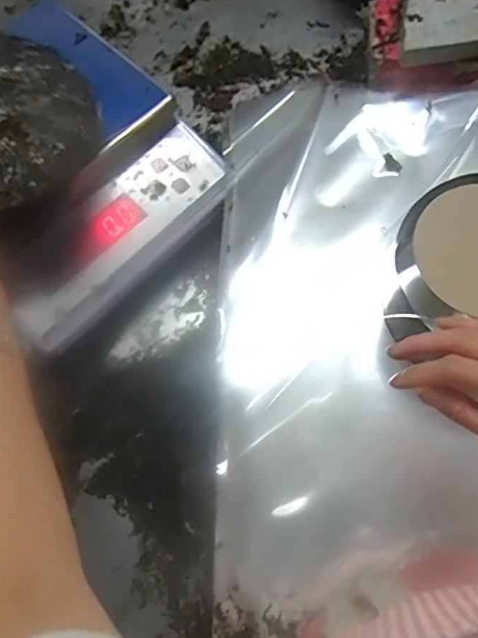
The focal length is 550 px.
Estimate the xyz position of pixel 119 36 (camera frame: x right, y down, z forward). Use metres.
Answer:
(-0.152, -0.380, 0.788)

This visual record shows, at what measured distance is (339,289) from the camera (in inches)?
24.45

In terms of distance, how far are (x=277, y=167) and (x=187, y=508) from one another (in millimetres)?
385

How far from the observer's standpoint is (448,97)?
67.2 cm

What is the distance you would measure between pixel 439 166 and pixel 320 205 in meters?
0.161

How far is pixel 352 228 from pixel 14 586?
48.2 centimetres

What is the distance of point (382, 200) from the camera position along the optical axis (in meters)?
0.645

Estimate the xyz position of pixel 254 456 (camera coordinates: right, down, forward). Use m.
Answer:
(0.019, 0.136, 0.546)

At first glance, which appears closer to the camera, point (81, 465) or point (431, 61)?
point (81, 465)

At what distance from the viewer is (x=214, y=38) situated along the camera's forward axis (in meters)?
0.768

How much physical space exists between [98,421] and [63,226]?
0.197 meters

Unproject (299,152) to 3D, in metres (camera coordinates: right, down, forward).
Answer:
(0.077, -0.198, 0.659)

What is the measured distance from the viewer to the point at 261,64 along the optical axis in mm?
743

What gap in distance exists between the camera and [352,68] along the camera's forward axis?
732 mm

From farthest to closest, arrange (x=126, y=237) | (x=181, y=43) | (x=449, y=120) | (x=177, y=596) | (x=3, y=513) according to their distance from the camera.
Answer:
(x=181, y=43), (x=449, y=120), (x=126, y=237), (x=177, y=596), (x=3, y=513)

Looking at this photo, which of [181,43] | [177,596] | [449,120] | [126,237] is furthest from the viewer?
[181,43]

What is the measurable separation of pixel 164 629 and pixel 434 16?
723 millimetres

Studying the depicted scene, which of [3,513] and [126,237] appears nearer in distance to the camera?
[3,513]

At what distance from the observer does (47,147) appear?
1.721 ft

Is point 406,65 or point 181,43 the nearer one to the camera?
point 406,65

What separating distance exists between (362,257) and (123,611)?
1.436ft

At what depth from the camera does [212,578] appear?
520 millimetres

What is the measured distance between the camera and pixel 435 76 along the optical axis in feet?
2.180
